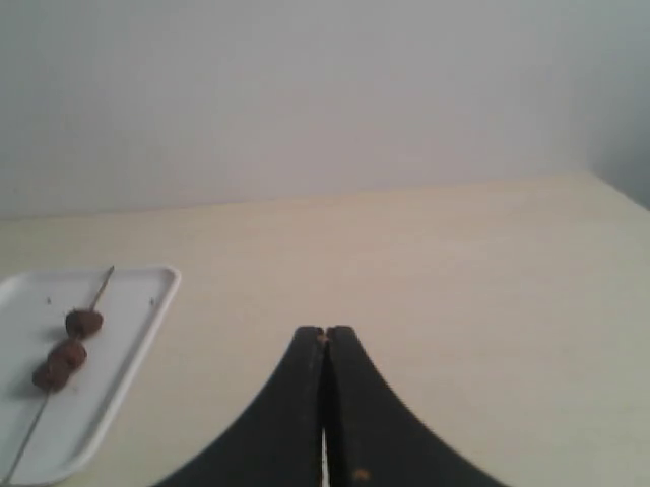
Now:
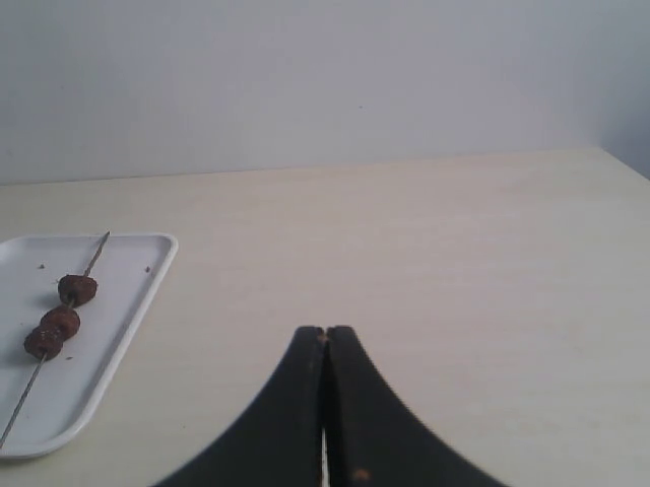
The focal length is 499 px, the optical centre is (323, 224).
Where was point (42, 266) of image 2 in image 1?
[48, 301]
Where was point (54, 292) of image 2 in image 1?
[60, 326]
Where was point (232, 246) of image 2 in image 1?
[232, 276]
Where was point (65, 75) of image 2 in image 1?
[71, 116]
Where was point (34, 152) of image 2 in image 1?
[39, 190]
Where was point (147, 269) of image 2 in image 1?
[151, 301]
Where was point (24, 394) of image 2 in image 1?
[33, 425]
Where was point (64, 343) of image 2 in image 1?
[70, 375]
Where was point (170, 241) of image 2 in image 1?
[173, 274]
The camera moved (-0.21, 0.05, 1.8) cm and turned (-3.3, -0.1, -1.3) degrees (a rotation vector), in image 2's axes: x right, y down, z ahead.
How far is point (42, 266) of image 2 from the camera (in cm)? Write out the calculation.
Match in image 1: (48, 301)
Lens distortion: small
Corrected for the turn = (48, 301) rotated by (3.3, 0.1, 1.3) degrees = (50, 266)
Disparity in x = 50 - 42 = 8 px, too small to triangulate
Depth by eye ≈ 49.5 cm
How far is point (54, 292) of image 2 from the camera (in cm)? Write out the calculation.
Match in image 1: (60, 326)
Lens distortion: small
Corrected for the turn = (60, 326) rotated by (3.3, 0.1, 1.3) degrees = (62, 290)
Disparity in x = 62 - 54 = 8 px, too small to triangulate
Depth by eye ≈ 45.7 cm
